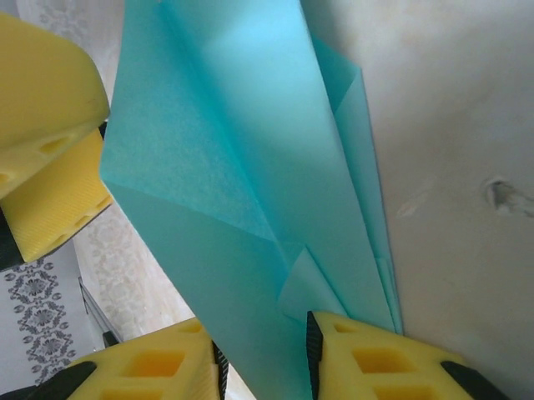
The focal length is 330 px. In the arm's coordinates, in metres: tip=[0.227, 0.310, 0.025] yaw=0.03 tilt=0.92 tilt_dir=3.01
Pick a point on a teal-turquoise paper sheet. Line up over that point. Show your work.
Teal-turquoise paper sheet: pixel (238, 166)
Where the gripper would land: (308, 306)
Error right in the image ≈ -0.017 m
Error up in the image ≈ 0.044 m
Image right, in the arm's axes = (cos(yaw), sin(yaw)) = (cos(0.03), sin(0.03)) = (1.000, 0.030)
Image up, in the arm's axes = (-sin(yaw), cos(yaw)) = (-0.030, 1.000)
Move = error right · image right + error up · image up = -0.017 · (1.000, 0.030) + 0.044 · (-0.030, 1.000) = (-0.018, 0.043) m
New position = tip + move = (0.227, 0.310) + (-0.018, 0.043) = (0.209, 0.353) m
Distance to move = √((-0.018)² + 0.043²) = 0.047 m
Lined up to begin with (within 0.02 m)? 0.047 ≥ 0.02, so no
